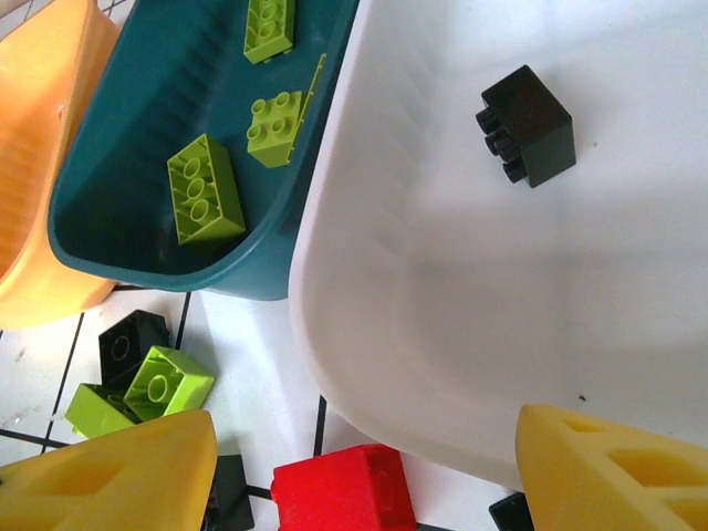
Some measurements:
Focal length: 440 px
> Which is farther from the spot the photo was taken from, the white tub at (x=465, y=277) or the dark teal tub at (x=134, y=220)?
dark teal tub
> Which is farther from the spot the photo was taken from, the red lego at (x=342, y=491) or the spot at pixel (x=169, y=301)?
spot at pixel (x=169, y=301)
> Which is farther from the spot the photo was taken from, the black lego at (x=529, y=125) or the spot at pixel (x=486, y=76)?
spot at pixel (x=486, y=76)
> Which is farther from the spot the photo was taken from, the spot at pixel (x=441, y=93) or the spot at pixel (x=635, y=429)?
spot at pixel (x=441, y=93)
> Which is farther from the spot the photo was taken from, the spot at pixel (x=678, y=72) or the spot at pixel (x=544, y=72)?
spot at pixel (x=544, y=72)
> Measure how far the black lego at (x=529, y=125) and the white tub at (x=465, y=277) are from each other. Measure in millimeters. Just the number.
62
> please estimate depth for the spot at pixel (x=533, y=37)
Measure in millimeters. Just the number.
199
> How far apart, point to point, are the red lego at (x=342, y=491) and the spot at pixel (x=533, y=37) in millimeters? Just the number.
208
